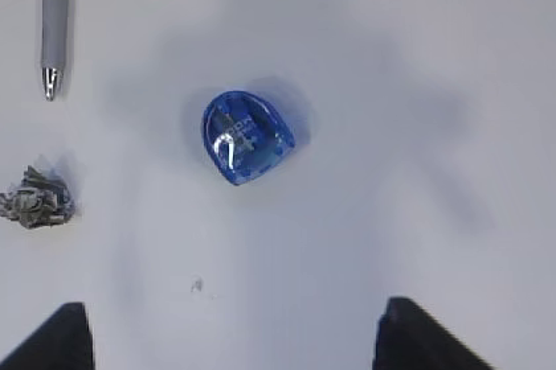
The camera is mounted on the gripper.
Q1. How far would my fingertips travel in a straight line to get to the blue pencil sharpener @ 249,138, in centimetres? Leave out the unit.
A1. 17.7

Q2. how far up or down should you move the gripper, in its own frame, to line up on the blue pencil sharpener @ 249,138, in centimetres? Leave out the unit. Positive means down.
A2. 2.9

